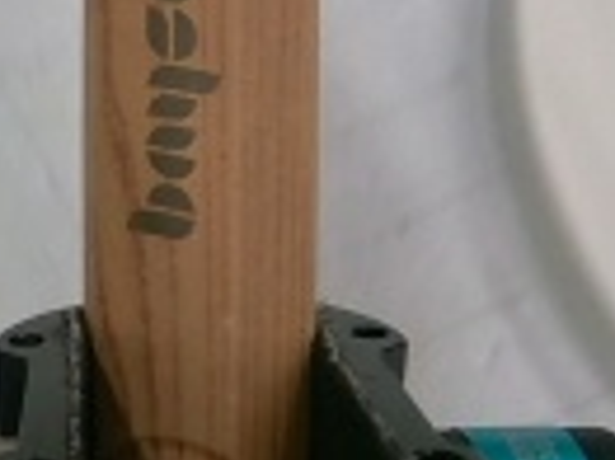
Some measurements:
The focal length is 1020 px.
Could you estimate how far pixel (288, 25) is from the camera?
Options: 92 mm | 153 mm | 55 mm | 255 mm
92 mm

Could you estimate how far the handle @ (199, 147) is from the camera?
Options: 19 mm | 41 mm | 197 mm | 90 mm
90 mm

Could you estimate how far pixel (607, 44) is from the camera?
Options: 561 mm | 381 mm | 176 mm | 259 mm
176 mm

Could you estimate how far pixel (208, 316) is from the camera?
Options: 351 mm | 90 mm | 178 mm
90 mm

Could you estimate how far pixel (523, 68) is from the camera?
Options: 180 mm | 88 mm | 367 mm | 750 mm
180 mm

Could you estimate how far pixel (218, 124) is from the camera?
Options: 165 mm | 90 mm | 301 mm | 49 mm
90 mm

